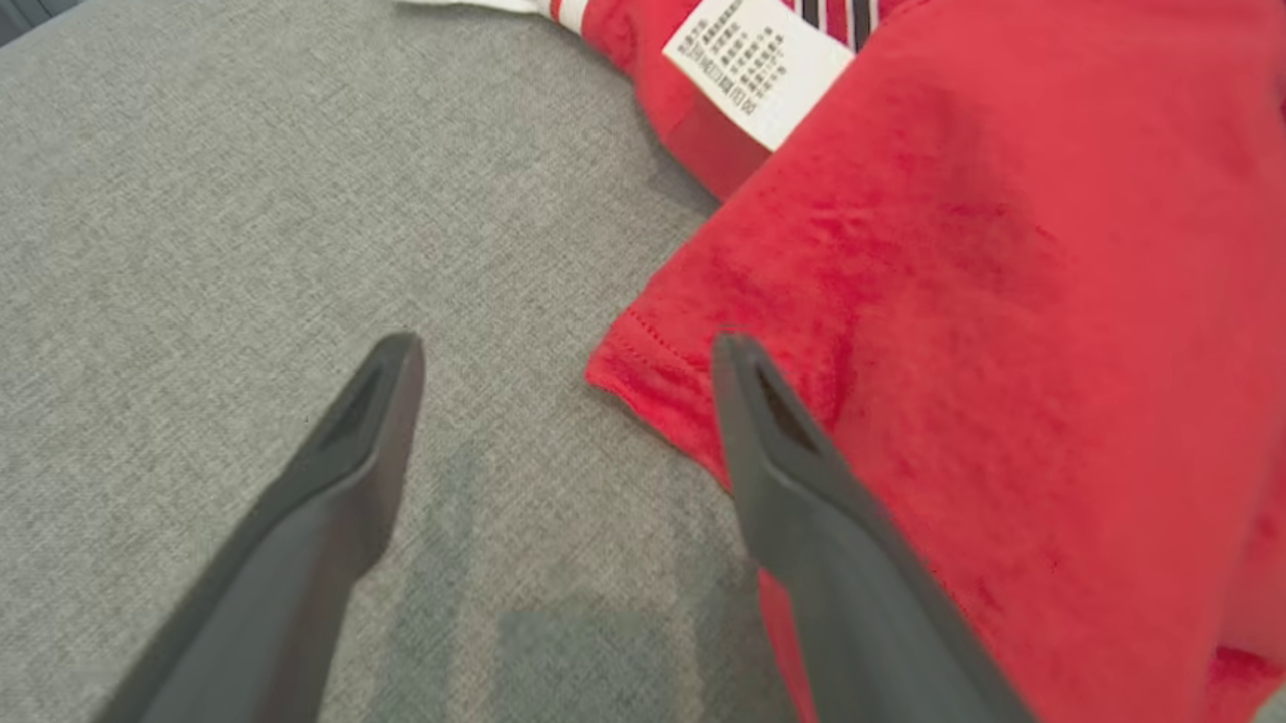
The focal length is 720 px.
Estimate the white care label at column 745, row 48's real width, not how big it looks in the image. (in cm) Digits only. 3
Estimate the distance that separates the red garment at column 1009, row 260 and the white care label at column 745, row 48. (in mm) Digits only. 66
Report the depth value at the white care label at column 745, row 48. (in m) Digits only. 0.15
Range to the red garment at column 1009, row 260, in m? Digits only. 0.12
